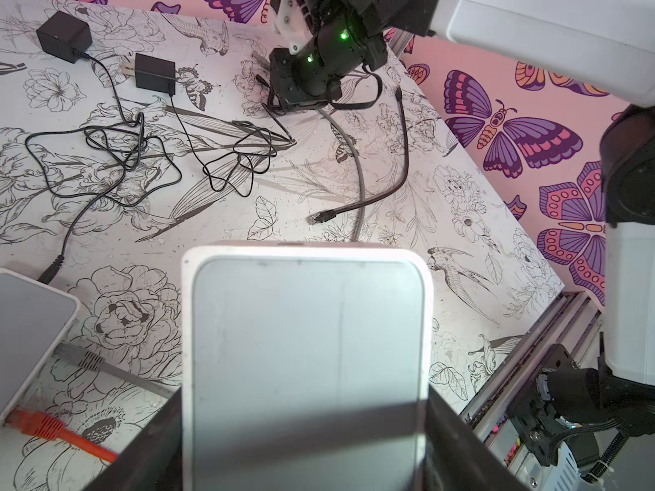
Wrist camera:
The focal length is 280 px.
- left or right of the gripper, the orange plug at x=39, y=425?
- Left, no doubt.
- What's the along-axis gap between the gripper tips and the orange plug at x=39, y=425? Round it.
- Roughly 6cm.
